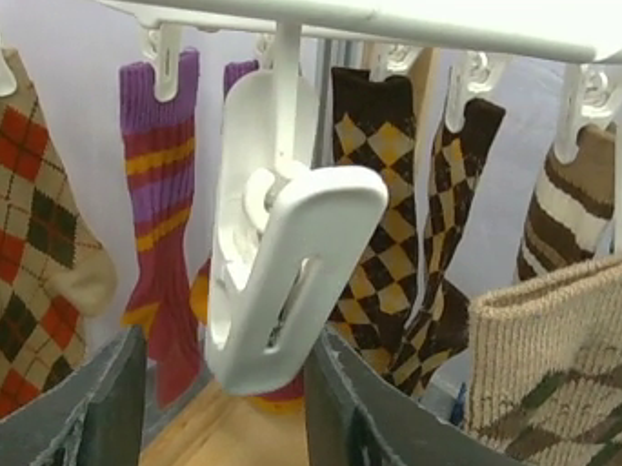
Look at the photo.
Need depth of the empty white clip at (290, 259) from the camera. 9.8 cm.
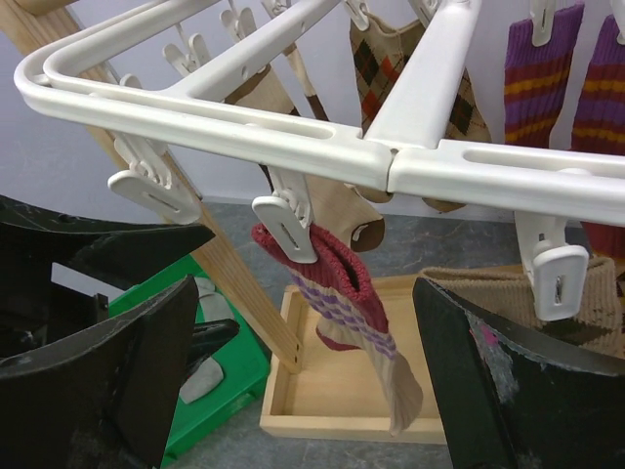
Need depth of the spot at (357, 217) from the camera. 49.5 cm.
